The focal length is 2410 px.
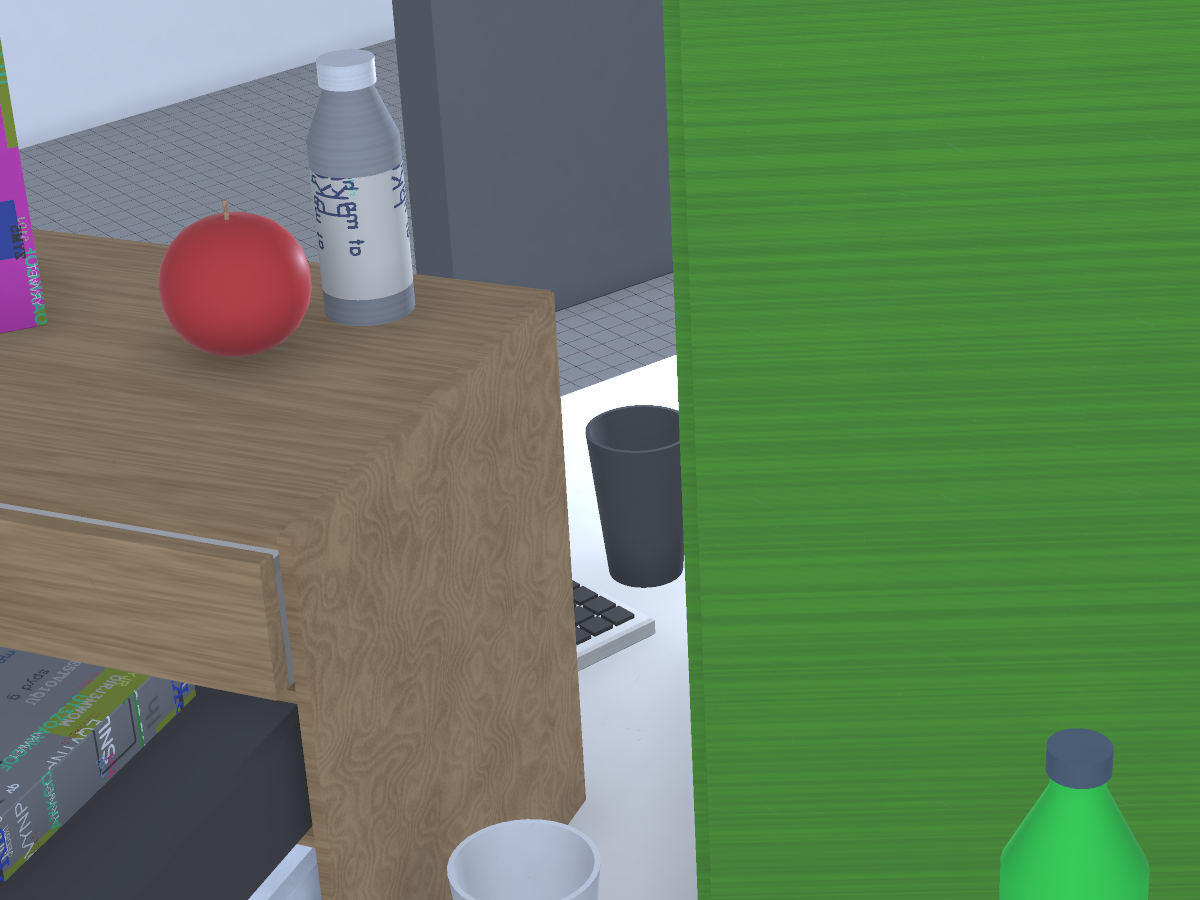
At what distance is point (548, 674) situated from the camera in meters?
1.373

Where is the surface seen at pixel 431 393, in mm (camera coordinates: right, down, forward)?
(-84, -28, 1200)

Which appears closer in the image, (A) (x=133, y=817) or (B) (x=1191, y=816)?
(A) (x=133, y=817)

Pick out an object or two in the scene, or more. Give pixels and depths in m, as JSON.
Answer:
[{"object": "bottle", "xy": [358, 196], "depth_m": 1.247}]

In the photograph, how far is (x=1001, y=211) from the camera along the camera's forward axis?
1.098 meters

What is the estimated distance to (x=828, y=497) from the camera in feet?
3.827

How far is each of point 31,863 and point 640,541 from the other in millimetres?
618

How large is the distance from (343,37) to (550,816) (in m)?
3.835

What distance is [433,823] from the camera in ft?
4.112

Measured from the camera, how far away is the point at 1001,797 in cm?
124.2

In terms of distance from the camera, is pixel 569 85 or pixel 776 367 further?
pixel 569 85

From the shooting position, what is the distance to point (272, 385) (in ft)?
3.996

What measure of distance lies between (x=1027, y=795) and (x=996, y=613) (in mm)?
111

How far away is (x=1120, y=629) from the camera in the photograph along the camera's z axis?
47.05 inches

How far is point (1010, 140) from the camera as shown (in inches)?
42.64

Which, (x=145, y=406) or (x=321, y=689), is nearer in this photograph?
(x=321, y=689)

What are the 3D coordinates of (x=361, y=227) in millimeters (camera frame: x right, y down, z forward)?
(-124, -116, 1255)

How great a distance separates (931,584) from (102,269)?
51.1 centimetres
